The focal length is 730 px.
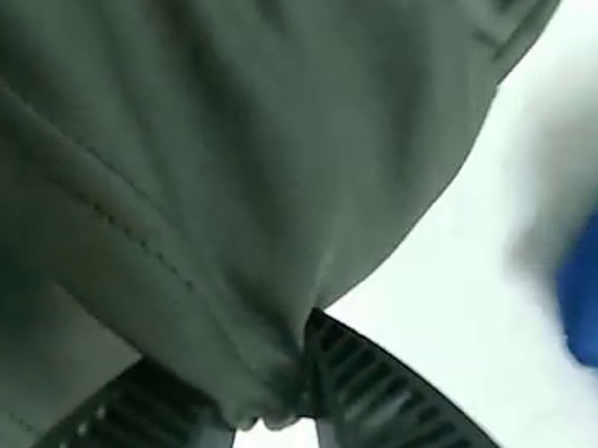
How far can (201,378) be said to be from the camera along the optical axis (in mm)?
116

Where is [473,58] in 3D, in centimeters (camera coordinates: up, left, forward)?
(3.9, -4.1, 17.2)

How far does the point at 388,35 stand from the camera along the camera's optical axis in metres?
0.165

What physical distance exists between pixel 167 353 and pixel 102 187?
0.115ft

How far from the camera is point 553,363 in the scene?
0.653 feet

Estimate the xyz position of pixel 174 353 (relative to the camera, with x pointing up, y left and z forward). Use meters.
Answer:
(-0.021, 0.020, 0.121)

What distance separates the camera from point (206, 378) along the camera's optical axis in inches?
4.57

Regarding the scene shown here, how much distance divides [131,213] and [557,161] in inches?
4.53

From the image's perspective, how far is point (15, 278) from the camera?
0.156 metres

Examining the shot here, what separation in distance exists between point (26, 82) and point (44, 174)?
0.017 meters

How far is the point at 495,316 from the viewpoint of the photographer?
7.65 inches

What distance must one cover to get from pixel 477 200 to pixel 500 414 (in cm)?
5.9

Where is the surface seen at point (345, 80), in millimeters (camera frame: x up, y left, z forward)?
(32, -10, 163)

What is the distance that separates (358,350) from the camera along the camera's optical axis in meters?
0.119

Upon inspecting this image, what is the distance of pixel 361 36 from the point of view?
0.541 feet

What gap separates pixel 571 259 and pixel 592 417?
5.1cm

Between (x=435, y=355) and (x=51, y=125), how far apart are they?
111 mm

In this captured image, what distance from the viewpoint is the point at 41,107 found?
0.453 feet
